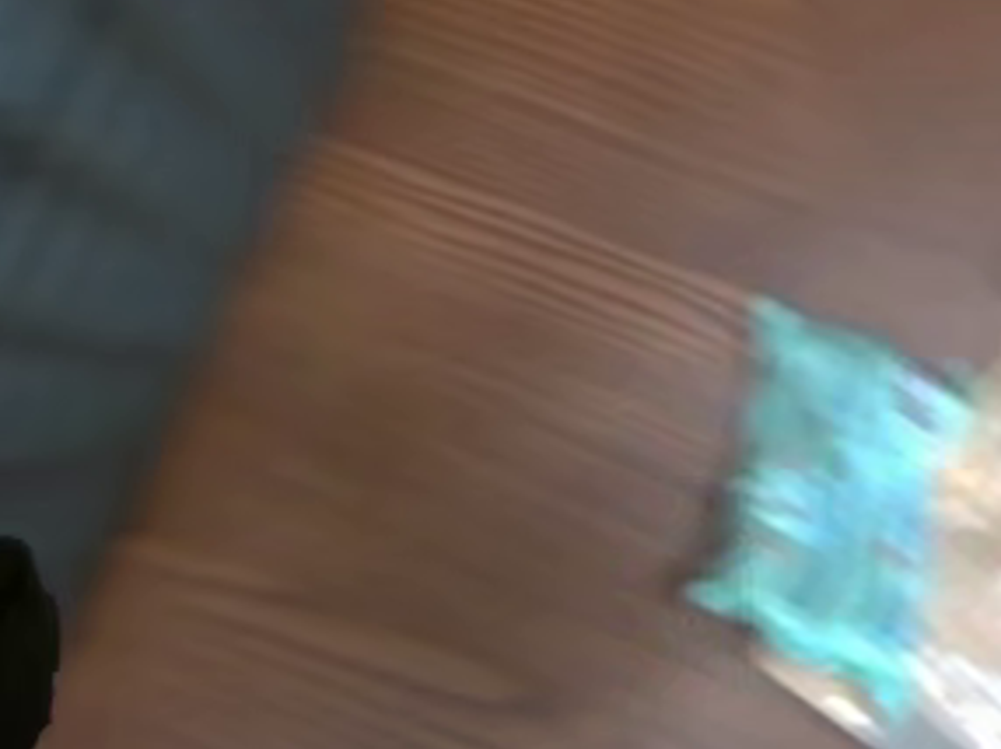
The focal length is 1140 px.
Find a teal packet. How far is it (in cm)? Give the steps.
Position in the image: (855, 418)
Edge pixels: (794, 659), (868, 342)
Span in the image = sqrt((868 - 794)^2 + (659 - 342)^2) = 326 px
Real span ≈ 11.4 cm
Depth = focal length * real span / span in the image = 1140 * 11.4 / 326 = 39.9 cm
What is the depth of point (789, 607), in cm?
37.7
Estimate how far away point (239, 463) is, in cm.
42.2
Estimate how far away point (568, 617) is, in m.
0.41
